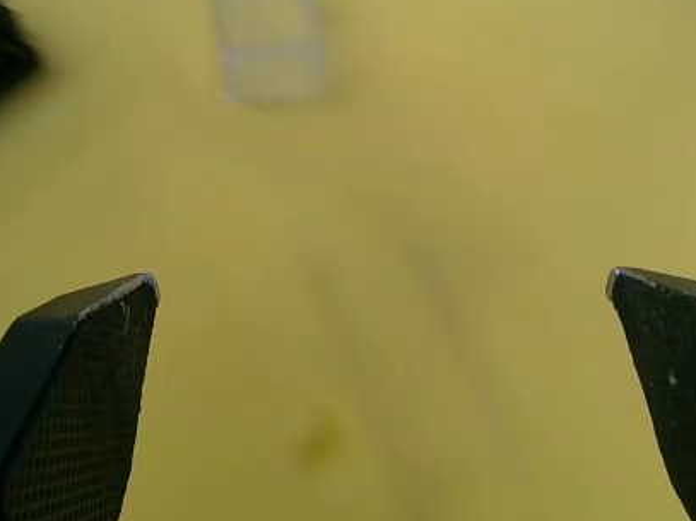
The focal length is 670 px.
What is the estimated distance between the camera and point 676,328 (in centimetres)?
8.7

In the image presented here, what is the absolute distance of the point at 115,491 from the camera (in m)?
0.083

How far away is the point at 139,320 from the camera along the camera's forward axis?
0.096 meters

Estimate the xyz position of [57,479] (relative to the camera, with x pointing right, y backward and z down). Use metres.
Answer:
(-0.028, -0.065, 0.021)

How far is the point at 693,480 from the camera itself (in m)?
0.084

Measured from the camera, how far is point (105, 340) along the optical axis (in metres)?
0.080

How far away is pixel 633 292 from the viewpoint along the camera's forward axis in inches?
3.94

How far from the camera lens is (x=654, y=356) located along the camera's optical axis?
9.4 cm

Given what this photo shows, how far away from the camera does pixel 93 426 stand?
7.4 cm

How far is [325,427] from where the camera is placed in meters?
0.165
